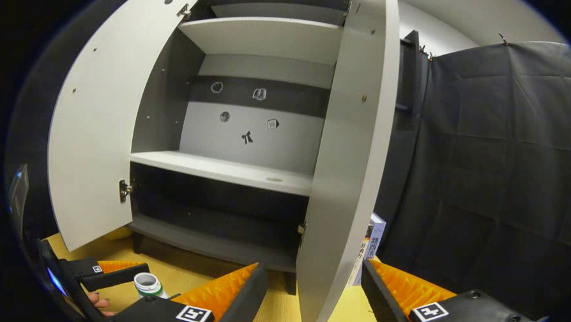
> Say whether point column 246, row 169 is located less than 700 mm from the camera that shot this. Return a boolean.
True
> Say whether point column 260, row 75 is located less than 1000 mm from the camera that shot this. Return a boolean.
True
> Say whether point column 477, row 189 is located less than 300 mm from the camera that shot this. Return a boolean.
False
